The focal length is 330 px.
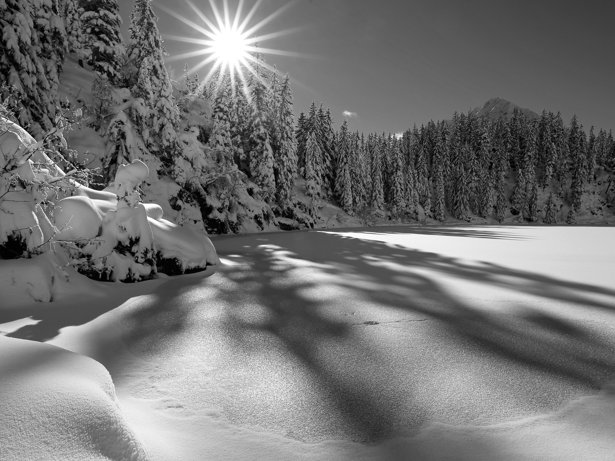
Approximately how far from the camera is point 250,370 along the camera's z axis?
3.09m

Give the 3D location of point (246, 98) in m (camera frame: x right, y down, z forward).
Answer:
(-5.35, -11.61, 29.22)

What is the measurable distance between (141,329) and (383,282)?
14.4 feet

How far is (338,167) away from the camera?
4257 cm

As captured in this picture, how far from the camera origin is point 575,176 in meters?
59.1

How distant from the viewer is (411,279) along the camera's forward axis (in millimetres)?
6898

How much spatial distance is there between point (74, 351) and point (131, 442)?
2.39 m

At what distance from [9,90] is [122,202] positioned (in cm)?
958

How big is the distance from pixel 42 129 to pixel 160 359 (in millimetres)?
13619

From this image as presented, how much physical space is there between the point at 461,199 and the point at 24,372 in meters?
59.3

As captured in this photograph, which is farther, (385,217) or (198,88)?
(385,217)

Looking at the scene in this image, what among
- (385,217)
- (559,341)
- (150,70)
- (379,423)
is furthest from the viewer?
(385,217)

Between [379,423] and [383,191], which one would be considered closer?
[379,423]

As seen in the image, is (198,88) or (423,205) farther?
(423,205)

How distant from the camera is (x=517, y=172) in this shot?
61641 millimetres

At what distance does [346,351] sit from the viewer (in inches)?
138

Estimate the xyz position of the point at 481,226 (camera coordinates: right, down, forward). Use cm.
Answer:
(1874, -40, 3597)

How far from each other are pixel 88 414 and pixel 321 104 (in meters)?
46.5

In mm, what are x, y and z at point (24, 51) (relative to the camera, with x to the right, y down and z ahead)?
(-10835, -6868, 12649)

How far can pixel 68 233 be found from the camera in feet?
18.8

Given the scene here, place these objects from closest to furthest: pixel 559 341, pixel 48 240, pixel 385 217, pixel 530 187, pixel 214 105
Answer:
pixel 559 341 → pixel 48 240 → pixel 214 105 → pixel 385 217 → pixel 530 187

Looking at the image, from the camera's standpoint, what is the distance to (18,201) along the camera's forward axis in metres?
4.94

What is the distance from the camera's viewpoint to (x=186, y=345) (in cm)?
366
